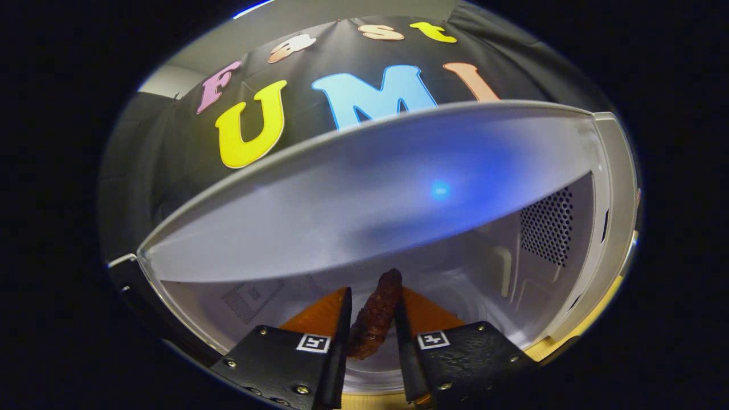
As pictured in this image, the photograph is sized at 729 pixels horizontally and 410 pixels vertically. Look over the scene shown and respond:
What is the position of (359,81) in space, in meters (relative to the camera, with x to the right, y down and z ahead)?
(-0.031, -0.432, 0.407)

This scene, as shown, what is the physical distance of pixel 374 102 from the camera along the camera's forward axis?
40.9cm

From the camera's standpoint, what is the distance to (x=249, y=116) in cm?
42.6

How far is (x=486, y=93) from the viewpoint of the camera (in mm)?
393

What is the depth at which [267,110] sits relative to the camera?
42.3 cm

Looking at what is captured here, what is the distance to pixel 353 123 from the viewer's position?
0.41 m

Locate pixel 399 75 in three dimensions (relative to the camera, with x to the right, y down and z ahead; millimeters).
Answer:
(86, -467, 403)

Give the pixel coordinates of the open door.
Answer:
[122,273]

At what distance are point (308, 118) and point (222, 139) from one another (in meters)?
0.33

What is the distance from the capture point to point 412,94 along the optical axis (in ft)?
1.33

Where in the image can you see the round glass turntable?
(455, 310)

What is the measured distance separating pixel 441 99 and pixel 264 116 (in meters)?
0.52

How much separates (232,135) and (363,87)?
17.32 inches

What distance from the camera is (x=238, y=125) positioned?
0.43 metres

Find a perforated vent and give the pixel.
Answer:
(547, 225)

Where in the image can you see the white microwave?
(364, 188)

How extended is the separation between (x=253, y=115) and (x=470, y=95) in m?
0.68

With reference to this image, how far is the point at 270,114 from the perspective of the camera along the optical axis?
423 millimetres
